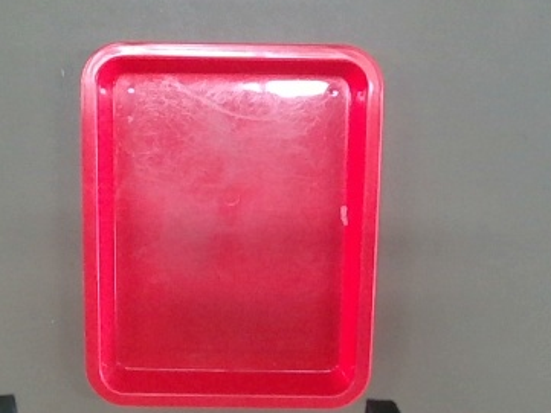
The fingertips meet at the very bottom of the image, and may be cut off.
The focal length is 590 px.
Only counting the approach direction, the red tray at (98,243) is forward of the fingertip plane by 37.2 cm.
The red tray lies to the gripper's left.
